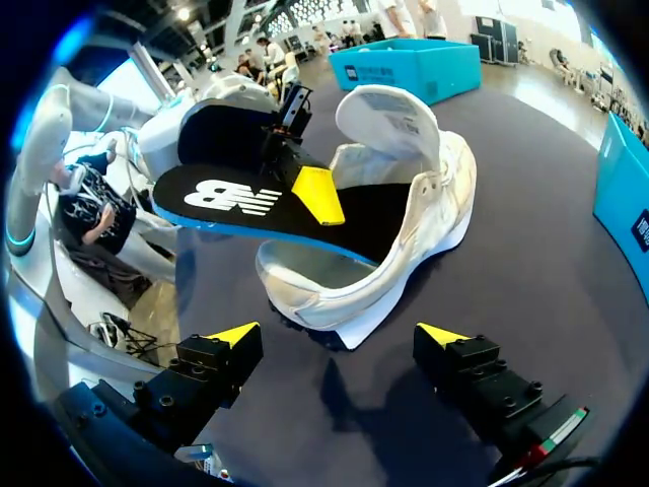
Is the spot at x=166, y=284 in front of the spot at x=321, y=126, as seen from the camera? (yes/no)
no

Can you tell how far the spot at x=185, y=370 is from the camera, in cm? Just the number.
6

Distance of the spot at x=253, y=399 from the lens, in cm? Just the number.
18

Tell me how far into the scene the spot at x=215, y=302 sits, measured from the camera. Use cm. Just the number.
27

